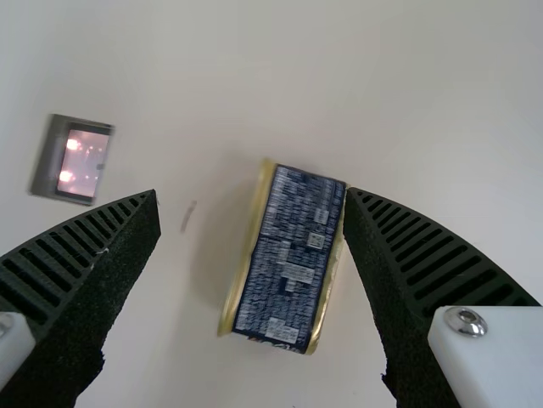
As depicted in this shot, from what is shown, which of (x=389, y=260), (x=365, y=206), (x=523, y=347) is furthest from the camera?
(x=365, y=206)

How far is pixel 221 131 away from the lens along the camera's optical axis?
0.246 m

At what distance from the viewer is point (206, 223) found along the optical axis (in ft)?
0.776

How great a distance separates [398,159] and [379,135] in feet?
0.073

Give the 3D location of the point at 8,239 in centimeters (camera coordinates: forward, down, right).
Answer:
(24.1, 3.0, -19.4)

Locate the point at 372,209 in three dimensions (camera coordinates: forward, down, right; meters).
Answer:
(0.118, 0.004, 0.036)

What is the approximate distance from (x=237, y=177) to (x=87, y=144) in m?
0.116

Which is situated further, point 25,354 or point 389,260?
point 389,260

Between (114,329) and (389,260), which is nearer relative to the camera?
(389,260)

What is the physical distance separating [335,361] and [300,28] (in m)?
0.243

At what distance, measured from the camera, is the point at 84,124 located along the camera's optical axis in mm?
250

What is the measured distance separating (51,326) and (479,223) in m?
0.256

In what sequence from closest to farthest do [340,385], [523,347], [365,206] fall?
[523,347] → [365,206] → [340,385]

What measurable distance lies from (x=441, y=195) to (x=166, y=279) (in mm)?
205

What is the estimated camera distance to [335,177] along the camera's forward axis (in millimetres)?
241

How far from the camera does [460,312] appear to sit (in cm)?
6.9

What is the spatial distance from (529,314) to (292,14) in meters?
0.251

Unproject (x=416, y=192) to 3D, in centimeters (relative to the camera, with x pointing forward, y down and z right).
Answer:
(23.8, -0.5, 10.4)

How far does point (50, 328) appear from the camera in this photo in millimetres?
70

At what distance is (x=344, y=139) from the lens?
9.60 inches

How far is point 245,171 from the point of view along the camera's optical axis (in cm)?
24.3

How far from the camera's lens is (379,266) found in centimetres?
9.9

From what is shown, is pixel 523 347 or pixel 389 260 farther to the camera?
pixel 389 260
